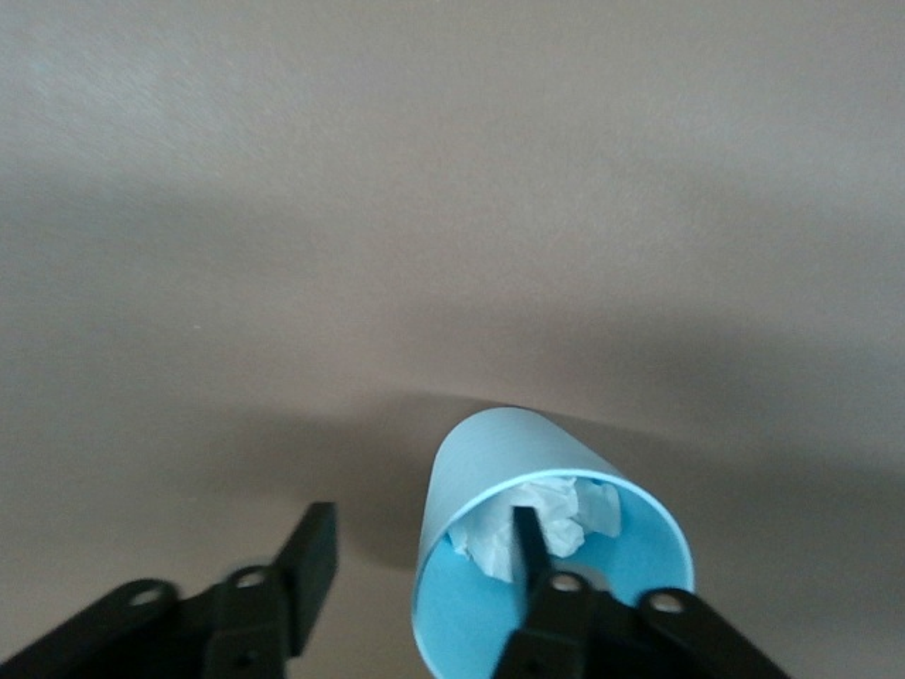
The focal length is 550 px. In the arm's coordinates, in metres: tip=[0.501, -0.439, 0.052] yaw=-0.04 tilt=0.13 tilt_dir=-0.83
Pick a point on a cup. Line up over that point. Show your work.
Cup: at (484, 617)
Where the gripper would land: (422, 553)
Gap right in the image: about 0.018 m
Gap up in the image: about -0.026 m
Image right, in the arm's axes = (cos(yaw), sin(yaw)) = (cos(-0.04), sin(-0.04)) = (0.999, -0.040)
Image up, in the arm's axes = (-sin(yaw), cos(yaw)) = (0.040, 0.999)
Move = gap right * image right + gap up * image up = 0.018 * (0.999, -0.040) + (-0.026) * (0.040, 0.999) = (0.017, -0.027) m
Target = tip + move = (0.501, -0.439) + (0.017, -0.027) = (0.518, -0.466) m
Length of the move = sqrt(0.017^2 + (-0.027)^2) = 0.032 m
Lined up before moving (within 0.02 m)? 0.032 >= 0.02, so no
